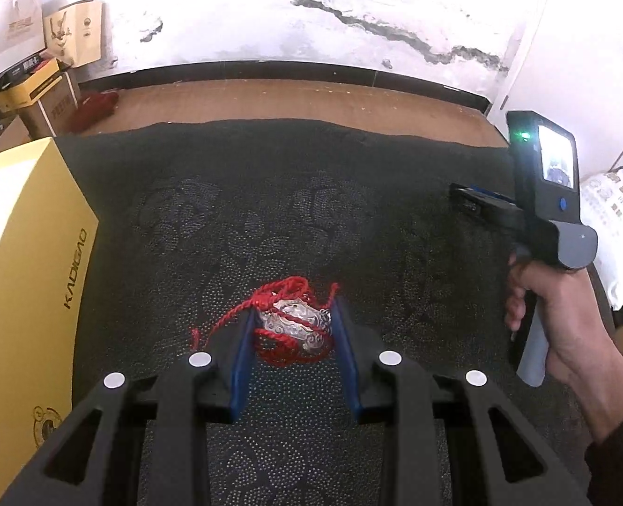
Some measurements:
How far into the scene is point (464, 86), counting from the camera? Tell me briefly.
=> Roughly 135.7 centimeters from the viewpoint.
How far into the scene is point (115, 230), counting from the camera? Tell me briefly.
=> Roughly 22.7 centimeters from the viewpoint.
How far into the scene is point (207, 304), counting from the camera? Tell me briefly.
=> Roughly 20.8 centimeters from the viewpoint.
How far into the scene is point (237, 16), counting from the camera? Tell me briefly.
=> Roughly 96.5 centimeters from the viewpoint.
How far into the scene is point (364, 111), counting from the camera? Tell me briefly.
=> Roughly 121.8 centimeters from the viewpoint.
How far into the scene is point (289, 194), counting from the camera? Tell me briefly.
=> Roughly 27.7 centimeters from the viewpoint.
